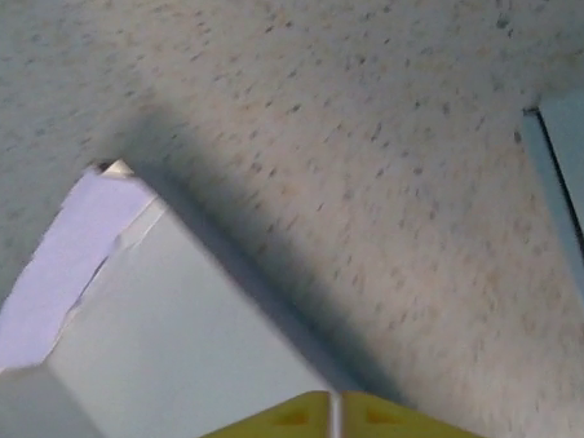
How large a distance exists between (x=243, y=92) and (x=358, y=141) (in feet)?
0.171

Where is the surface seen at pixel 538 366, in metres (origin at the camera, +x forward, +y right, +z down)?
(0.163, 0.083, 0.050)

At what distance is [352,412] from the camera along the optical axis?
0.078 metres

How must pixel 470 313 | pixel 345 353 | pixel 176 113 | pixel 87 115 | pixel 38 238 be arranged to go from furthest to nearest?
1. pixel 38 238
2. pixel 87 115
3. pixel 176 113
4. pixel 345 353
5. pixel 470 313

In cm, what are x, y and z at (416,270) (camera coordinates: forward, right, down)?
(17.9, 4.5, 1.9)

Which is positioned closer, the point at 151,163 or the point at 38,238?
the point at 151,163

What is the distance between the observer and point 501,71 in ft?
0.526

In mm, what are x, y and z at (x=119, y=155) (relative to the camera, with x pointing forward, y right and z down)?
(235, -77, -29)

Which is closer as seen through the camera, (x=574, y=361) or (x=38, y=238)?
(x=574, y=361)

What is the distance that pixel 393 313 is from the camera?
0.184 m

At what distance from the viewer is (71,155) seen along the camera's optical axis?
248 millimetres

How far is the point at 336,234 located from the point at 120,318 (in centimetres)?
11.8

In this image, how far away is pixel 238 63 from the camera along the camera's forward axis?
20.3cm

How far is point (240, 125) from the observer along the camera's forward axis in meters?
0.205

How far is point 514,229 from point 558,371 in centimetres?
5.0

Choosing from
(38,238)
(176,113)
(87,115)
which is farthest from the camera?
(38,238)

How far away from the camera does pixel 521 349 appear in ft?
0.543

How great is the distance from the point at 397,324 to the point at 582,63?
0.106 m

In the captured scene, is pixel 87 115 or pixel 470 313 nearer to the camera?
pixel 470 313

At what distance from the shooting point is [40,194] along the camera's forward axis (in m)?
0.260

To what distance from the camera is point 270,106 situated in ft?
0.652

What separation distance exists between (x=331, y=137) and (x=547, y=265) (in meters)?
0.088

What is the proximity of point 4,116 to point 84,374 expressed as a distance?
0.445 ft
